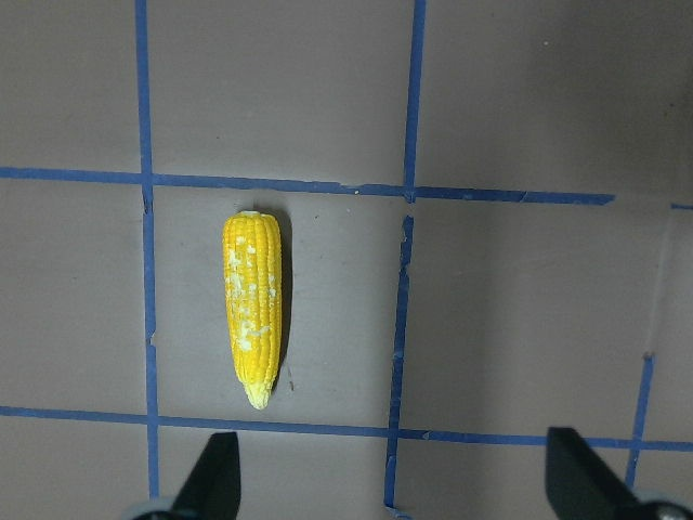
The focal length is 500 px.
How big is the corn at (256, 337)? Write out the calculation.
Physical span ≈ 18.4 cm
Opposite edges: (249, 211), (261, 409)
Apparent span = √((261 − 249)² + (409 − 211)²) = 198 px
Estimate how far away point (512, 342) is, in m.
0.479
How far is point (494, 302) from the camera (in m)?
0.472
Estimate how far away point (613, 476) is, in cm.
11.6
